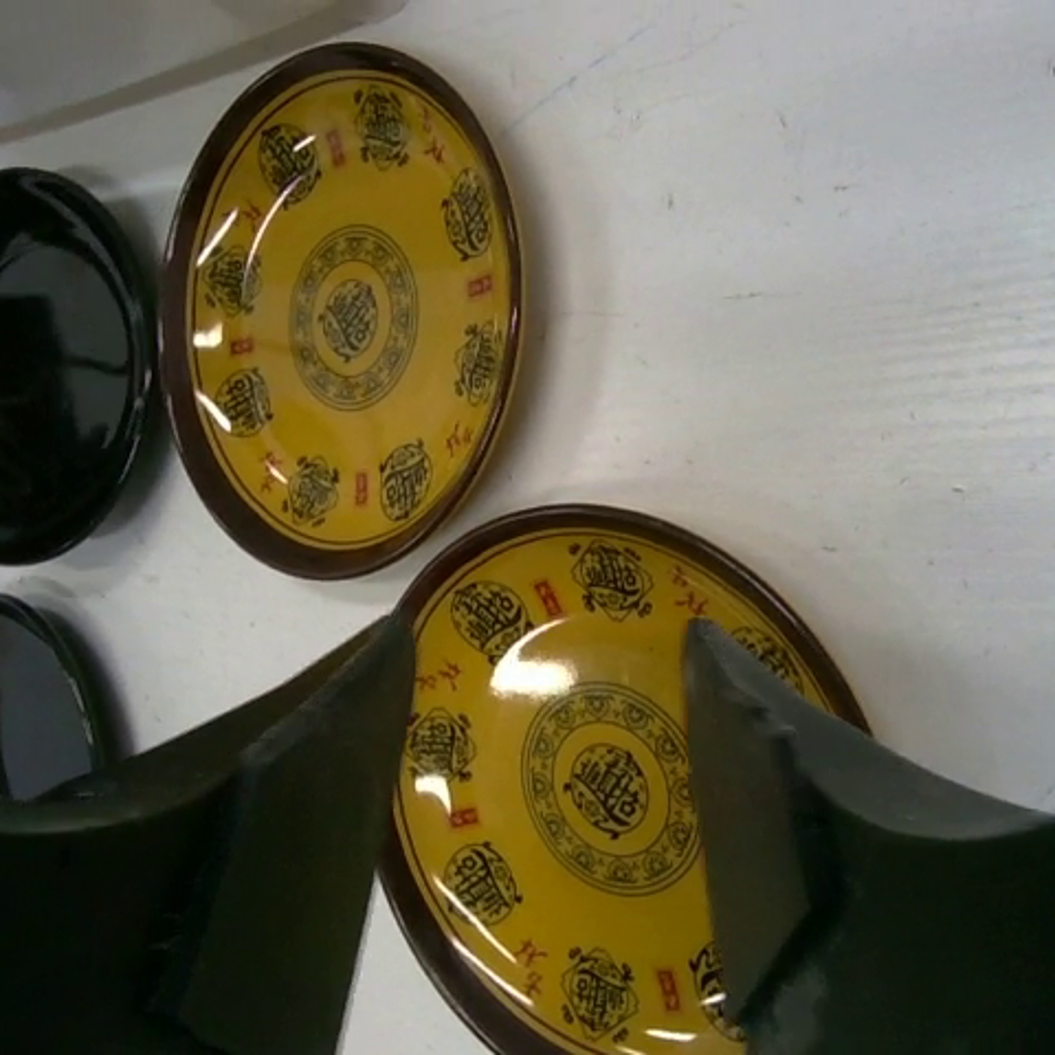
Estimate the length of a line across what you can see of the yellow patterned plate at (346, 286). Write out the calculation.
Physical size ≈ 14.8 cm
Opposite edges: (341, 45), (341, 576)
Apparent size = 576 - 45 = 531 px
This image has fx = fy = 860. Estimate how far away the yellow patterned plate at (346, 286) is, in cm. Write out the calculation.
Depth = focal length * physical size / apparent size = 860 * 14.8 / 531 = 24.0 cm
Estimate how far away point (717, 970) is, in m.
0.063
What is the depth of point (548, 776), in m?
0.228
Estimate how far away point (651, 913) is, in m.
0.213
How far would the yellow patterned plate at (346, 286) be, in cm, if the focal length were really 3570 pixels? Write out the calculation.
Depth = focal length * physical size / apparent size = 3570 * 14.8 / 531 = 99.5 cm
